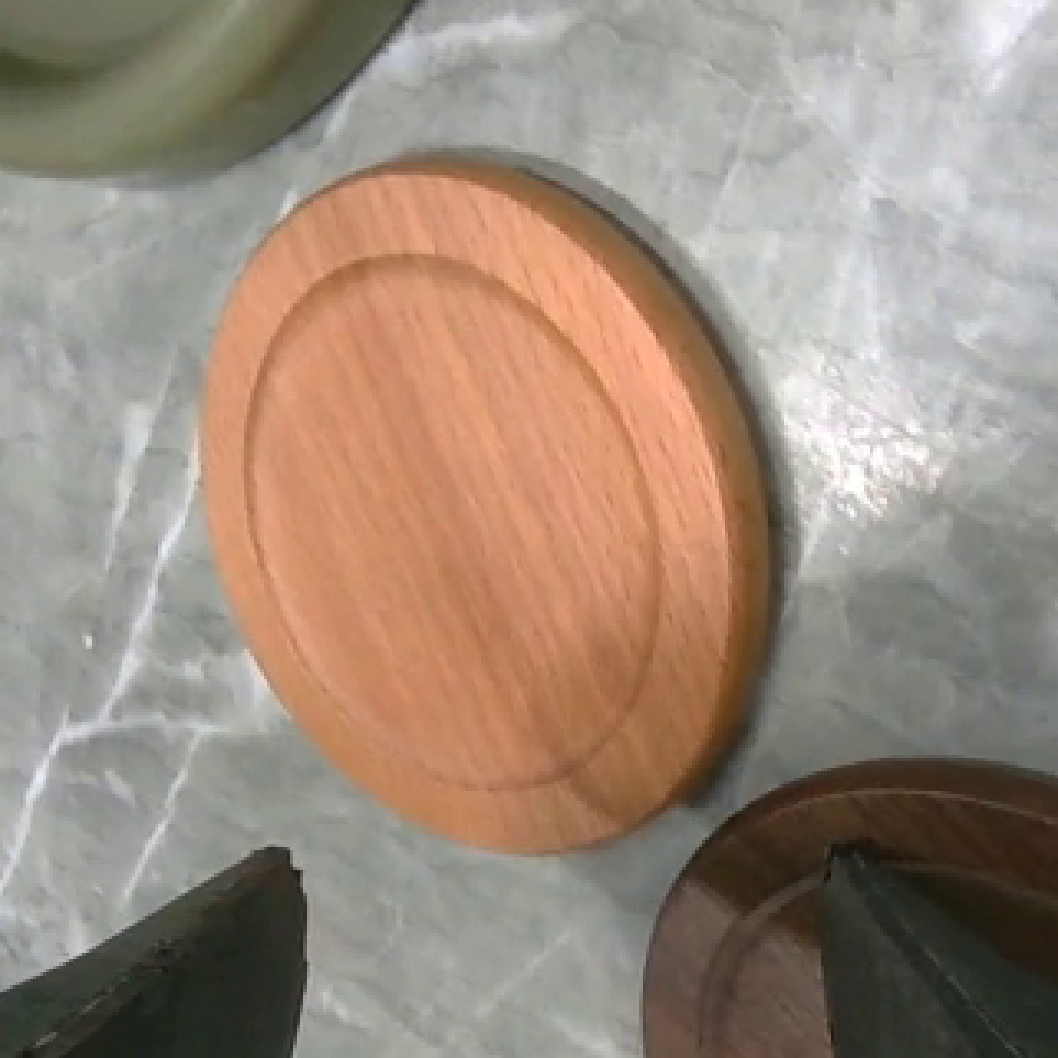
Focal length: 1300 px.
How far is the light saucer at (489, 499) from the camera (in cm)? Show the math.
Physical size ~ 8.7 cm
Edges: (321, 189), (654, 814)
Apparent size = sqrt((654 - 321)**2 + (814 - 189)**2) = 708 px
Depth = focal length * physical size / apparent size = 1300 * 8.7 / 708 = 16.0 cm
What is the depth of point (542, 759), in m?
0.171
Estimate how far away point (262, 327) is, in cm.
17.3
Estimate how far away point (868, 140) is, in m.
0.126
